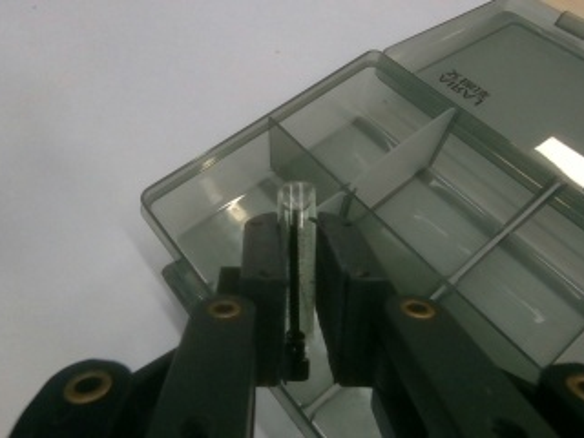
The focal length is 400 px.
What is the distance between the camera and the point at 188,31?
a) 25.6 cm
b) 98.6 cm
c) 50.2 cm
a
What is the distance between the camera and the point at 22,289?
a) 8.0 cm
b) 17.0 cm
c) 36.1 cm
b
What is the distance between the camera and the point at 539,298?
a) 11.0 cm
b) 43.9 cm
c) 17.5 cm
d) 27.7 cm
c
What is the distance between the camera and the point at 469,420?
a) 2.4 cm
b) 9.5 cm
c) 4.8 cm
c
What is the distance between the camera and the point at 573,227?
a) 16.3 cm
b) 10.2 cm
a
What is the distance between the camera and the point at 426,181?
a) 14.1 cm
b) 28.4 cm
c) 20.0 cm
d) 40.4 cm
c
